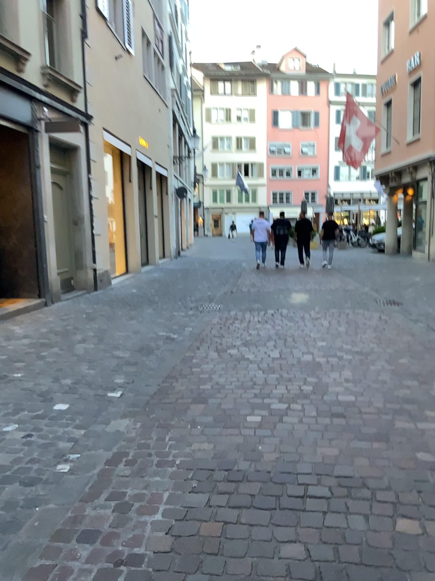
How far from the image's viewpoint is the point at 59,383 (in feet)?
13.1

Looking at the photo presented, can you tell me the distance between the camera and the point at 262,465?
254 centimetres

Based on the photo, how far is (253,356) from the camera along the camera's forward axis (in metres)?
4.73

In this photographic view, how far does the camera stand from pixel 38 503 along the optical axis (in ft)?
7.46

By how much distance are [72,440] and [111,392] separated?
33.6 inches

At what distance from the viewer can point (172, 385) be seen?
3953 mm

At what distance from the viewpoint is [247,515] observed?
82.4 inches

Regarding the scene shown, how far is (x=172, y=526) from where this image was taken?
6.70ft

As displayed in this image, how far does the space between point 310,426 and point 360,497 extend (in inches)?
31.8

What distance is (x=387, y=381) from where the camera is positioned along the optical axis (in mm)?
3844

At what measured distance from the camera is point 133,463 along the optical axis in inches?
104

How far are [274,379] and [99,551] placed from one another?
2.31 m

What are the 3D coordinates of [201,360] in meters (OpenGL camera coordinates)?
(-0.14, -0.73, -4.65)

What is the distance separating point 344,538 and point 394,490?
0.46 meters

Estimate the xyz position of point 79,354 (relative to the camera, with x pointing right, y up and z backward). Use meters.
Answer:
(-1.37, -0.70, -4.86)

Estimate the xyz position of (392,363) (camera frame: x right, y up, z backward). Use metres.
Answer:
(1.57, -0.71, -4.34)

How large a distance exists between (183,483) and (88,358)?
2.58 m
